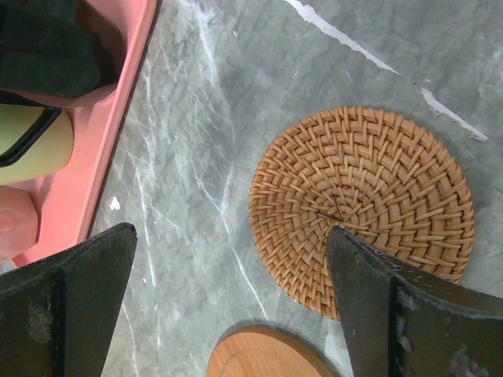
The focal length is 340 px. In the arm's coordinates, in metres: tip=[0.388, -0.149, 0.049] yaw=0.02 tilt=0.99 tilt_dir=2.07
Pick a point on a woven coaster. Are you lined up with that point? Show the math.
Woven coaster: at (357, 172)
Spot straight below the gripper: (259, 223)
Error right in the image ≈ 0.048 m
Error up in the image ≈ 0.026 m
Image right, in the arm's axes = (cos(yaw), sin(yaw)) = (cos(0.02), sin(0.02)) = (1.000, 0.020)
Image up, in the arm's axes = (-sin(yaw), cos(yaw)) = (-0.020, 1.000)
Move = error right * image right + error up * image up = 0.048 * (1.000, 0.020) + 0.026 * (-0.020, 1.000) = (0.047, 0.027) m
New position = tip + move = (0.388, -0.149) + (0.047, 0.027) = (0.435, -0.122) m
Length of the move = sqrt(0.047^2 + 0.027^2) = 0.054 m
Lined up (within 0.02 m)? 0.054 >= 0.02, so no
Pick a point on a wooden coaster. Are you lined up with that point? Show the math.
Wooden coaster: at (258, 353)
Spot straight below the gripper: (259, 223)
Error right in the image ≈ -0.004 m
Error up in the image ≈ -0.072 m
Image right, in the arm's axes = (cos(yaw), sin(yaw)) = (cos(0.02), sin(0.02)) = (1.000, 0.020)
Image up, in the arm's axes = (-sin(yaw), cos(yaw)) = (-0.020, 1.000)
Move = error right * image right + error up * image up = -0.004 * (1.000, 0.020) + (-0.072) * (-0.020, 1.000) = (-0.003, -0.072) m
New position = tip + move = (0.388, -0.149) + (-0.003, -0.072) = (0.385, -0.221) m
Length of the move = sqrt((-0.003)^2 + (-0.072)^2) = 0.072 m
Lined up (within 0.02 m)? 0.072 >= 0.02, so no
